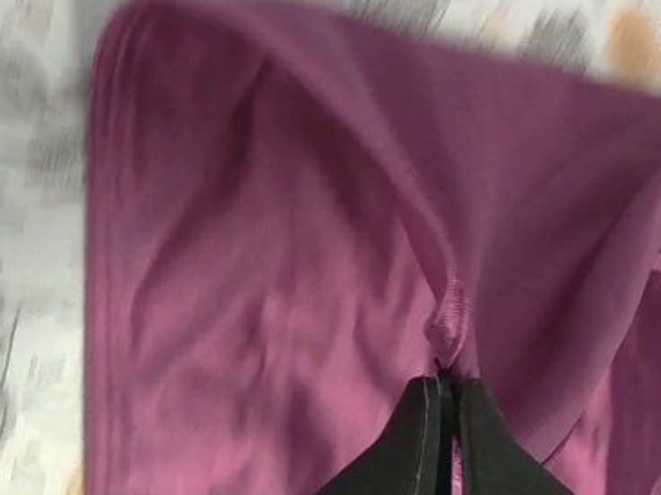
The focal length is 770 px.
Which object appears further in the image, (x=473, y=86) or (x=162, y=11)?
(x=473, y=86)

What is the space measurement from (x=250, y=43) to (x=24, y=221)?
80 mm

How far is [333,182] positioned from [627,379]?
8.36 inches

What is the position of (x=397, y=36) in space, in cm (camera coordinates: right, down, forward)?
(2.4, -7.3, 27.1)

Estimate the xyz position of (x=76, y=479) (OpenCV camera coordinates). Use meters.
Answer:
(-0.069, 0.065, 0.224)

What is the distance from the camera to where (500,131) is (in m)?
0.29

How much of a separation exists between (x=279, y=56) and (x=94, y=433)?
0.384ft

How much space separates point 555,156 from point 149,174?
161 millimetres

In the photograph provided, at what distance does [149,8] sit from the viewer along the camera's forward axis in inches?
8.74

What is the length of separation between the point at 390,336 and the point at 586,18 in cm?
17.2

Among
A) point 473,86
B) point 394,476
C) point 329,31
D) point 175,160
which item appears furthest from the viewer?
point 473,86

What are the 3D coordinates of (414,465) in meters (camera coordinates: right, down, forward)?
(0.010, 0.027, 0.094)

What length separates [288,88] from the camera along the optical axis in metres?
0.24

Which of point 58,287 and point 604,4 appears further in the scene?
point 604,4

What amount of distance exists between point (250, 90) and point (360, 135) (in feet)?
0.12

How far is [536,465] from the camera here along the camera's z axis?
92mm

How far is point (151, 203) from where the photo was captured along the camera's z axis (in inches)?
8.93

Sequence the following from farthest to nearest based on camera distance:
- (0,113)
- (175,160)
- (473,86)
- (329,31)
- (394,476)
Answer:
(473,86) → (329,31) → (175,160) → (0,113) → (394,476)

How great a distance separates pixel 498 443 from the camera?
0.10m

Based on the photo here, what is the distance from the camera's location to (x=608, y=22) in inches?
13.42

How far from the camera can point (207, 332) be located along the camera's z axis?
0.24 meters

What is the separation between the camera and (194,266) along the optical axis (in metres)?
0.23

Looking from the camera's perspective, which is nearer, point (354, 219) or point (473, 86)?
point (354, 219)
